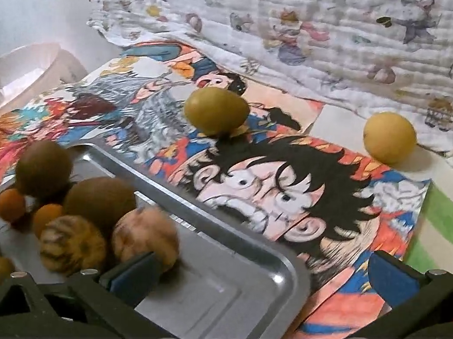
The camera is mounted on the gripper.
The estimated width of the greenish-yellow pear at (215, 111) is 2.5 inches.
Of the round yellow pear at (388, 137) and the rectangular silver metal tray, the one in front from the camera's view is the rectangular silver metal tray.
